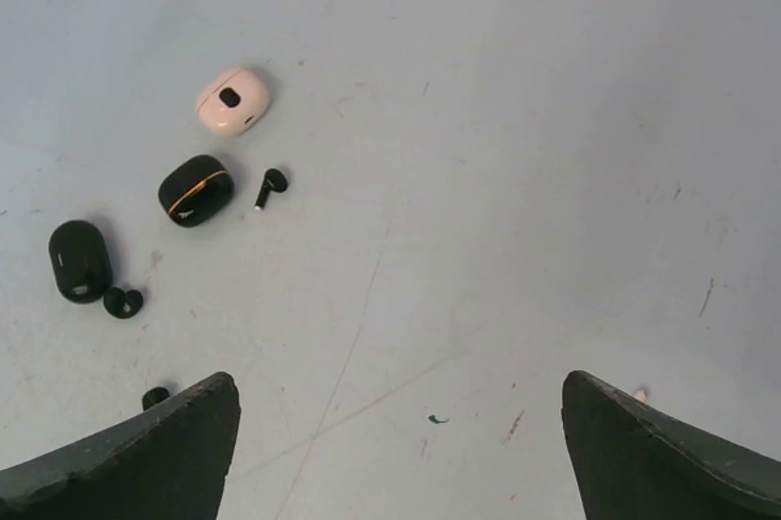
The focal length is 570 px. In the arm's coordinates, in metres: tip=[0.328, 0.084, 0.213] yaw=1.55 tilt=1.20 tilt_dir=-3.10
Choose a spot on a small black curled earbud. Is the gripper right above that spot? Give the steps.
Small black curled earbud: at (277, 184)
Spot straight below the gripper: (461, 446)
Error right in the image: about -0.123 m
Error up in the image: about 0.186 m
Image right, in the arm's axes = (cos(yaw), sin(yaw)) = (cos(1.55), sin(1.55)) = (0.021, 1.000)
Image up, in the arm's axes = (-sin(yaw), cos(yaw)) = (-1.000, 0.021)
Move = error right * image right + error up * image up = -0.123 * (0.021, 1.000) + 0.186 * (-1.000, 0.021) = (-0.189, -0.119) m
Target = tip + move = (0.328, 0.084) + (-0.189, -0.119) = (0.139, -0.035) m
Distance to move = sqrt((-0.189)^2 + (-0.119)^2) = 0.223 m
Lined up (within 0.02 m)? 0.223 >= 0.02, so no
